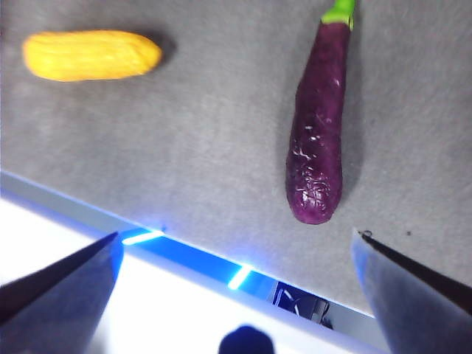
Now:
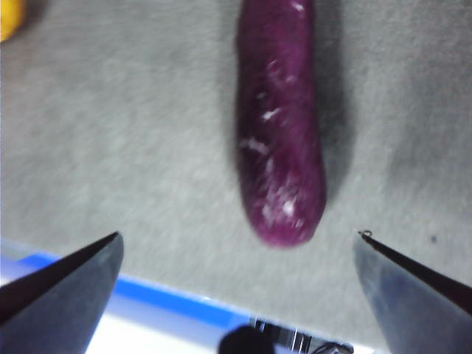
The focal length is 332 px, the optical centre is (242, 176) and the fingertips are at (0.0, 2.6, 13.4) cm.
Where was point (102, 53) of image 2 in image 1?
[204, 90]
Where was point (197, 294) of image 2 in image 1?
[239, 261]
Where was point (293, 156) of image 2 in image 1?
[324, 164]
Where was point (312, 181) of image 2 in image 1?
[334, 181]
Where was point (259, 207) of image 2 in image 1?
[300, 192]
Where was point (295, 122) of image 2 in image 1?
[328, 145]
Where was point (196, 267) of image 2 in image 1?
[243, 239]
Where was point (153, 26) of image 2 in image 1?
[241, 79]
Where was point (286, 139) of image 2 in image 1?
[321, 153]
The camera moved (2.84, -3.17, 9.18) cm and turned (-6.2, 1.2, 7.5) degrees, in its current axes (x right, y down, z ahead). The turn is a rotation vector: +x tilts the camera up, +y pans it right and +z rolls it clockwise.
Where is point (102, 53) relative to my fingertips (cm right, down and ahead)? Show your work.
Match in image 1: (204, 90)
Lens distortion: small
Corrected for the turn = (204, 90) rotated by (6.2, -1.2, -7.5) degrees = (182, 57)
Disparity in x = 182 - 102 = 80 px
Pixels from centre = 182 - 242 = -60 px
Depth = (focal length * move right - pixels from centre * move ahead) / disparity = (332 * 2.84 - (-60) * 9.18) / 80 = (942.88 - (-550.8)) / 80 = 1493.68 / 80 = 18.7 cm
Right of the camera ≈ -7.7 cm
Down from the camera ≈ -6.8 cm
From the fingertips = (right, down, depth) - fingertips = (-7.7, -6.8, 18.7) - (0.0, 2.6, 13.4) = (-7.7, -9.4, 5.3) cm
Between the fingers? no
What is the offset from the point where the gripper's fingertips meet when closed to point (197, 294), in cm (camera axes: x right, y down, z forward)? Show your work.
Match in image 1: (239, 261)
Lens distortion: small
Corrected for the turn = (239, 261) rotated by (6.2, -1.2, -7.5) degrees = (241, 224)
Disparity in y = 224 - 294 = -70 px
Pixels from centre = 224 - 176 = 48 px
Depth = (focal length * move down - pixels from centre * move ahead) / disparity = (332 * (-3.17) - 48 * 9.18) / (-70) = (-1052.44 - 440.64) / (-70) = -1493.08 / (-70) = 21.3 cm
Right of the camera = (x - centre x) * depth / focal length = (197 - 242) * 21.3 / 332 = -2.9 cm
Down from the camera = (y - centre y) * depth / focal length = (294 - 176) * 21.3 / 332 = 7.6 cm
From the fingertips = (right, down, depth) - fingertips = (-2.9, 7.6, 21.3) - (0.0, 2.6, 13.4) = (-2.9, 5.0, 7.9) cm
Between the fingers? no
